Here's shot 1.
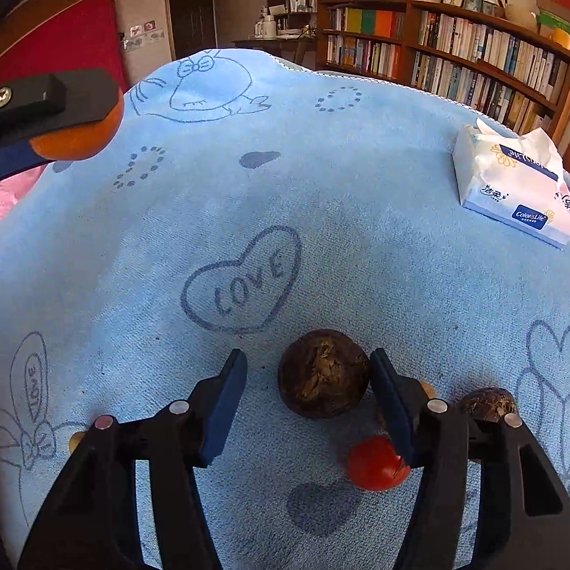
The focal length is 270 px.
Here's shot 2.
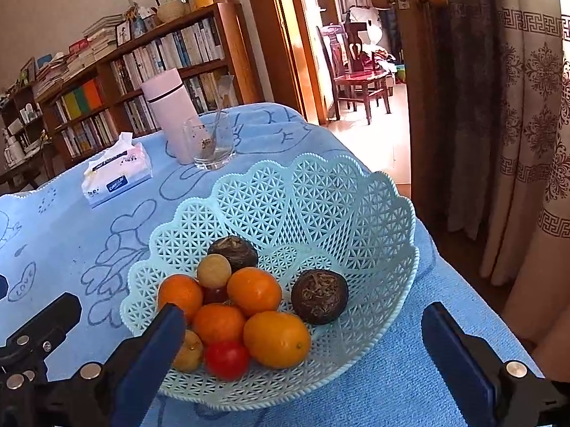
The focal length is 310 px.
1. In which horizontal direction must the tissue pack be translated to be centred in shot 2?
right
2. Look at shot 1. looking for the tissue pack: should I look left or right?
right
